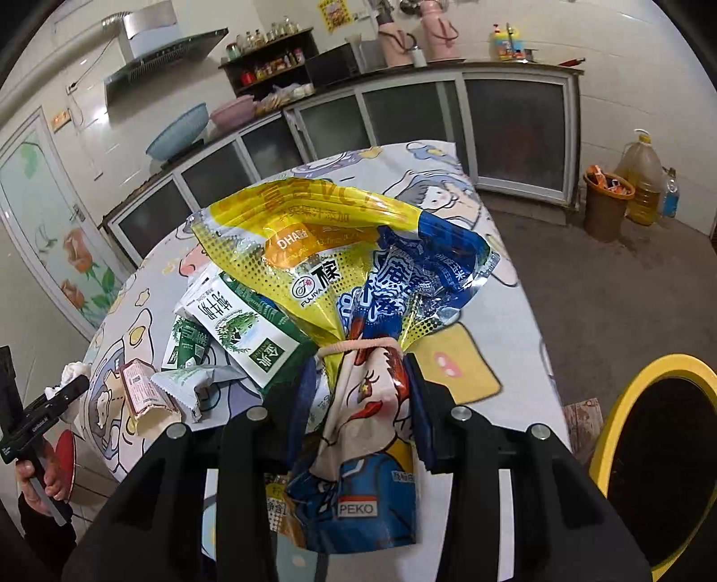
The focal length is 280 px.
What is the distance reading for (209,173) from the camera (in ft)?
4.576

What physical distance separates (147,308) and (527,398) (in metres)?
0.605

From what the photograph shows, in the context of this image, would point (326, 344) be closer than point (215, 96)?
Yes

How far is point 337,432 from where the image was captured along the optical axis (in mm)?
86

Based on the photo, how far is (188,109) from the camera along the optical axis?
59.04 inches

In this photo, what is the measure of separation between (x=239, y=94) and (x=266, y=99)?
364 millimetres

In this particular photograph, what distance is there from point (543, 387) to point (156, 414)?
347 millimetres

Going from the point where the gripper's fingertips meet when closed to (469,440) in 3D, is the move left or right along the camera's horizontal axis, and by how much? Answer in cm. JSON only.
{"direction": "right", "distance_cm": 2.9}

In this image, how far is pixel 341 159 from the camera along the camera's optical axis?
64.5 cm

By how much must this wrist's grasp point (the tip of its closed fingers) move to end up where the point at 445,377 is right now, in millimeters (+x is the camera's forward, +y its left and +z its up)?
(69, -65, -30)

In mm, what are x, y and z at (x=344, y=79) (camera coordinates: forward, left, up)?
(1351, 88, 1329)

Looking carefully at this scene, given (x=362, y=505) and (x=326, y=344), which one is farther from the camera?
(x=326, y=344)

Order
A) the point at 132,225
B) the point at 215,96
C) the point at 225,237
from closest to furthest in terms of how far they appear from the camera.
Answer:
the point at 225,237 → the point at 132,225 → the point at 215,96

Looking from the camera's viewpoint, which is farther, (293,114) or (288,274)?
(293,114)

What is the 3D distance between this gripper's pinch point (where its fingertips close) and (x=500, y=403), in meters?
0.117

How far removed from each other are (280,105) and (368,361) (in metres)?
2.066

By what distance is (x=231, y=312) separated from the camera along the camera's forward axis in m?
0.260

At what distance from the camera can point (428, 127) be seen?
1130 mm

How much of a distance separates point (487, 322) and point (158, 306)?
52.2 centimetres

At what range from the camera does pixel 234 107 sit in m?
1.426

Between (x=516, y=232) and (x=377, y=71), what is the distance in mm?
1214

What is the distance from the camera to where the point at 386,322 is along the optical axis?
124mm

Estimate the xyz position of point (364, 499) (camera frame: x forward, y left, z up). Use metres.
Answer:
(0.063, -0.002, -0.061)

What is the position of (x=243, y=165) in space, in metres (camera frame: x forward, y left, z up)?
(1.550, 0.753, 0.815)

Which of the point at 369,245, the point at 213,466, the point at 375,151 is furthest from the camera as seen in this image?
the point at 375,151

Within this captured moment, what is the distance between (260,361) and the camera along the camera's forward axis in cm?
23.1

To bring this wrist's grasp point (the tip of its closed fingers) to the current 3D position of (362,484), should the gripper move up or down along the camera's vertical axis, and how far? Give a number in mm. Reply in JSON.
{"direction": "down", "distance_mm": 21}
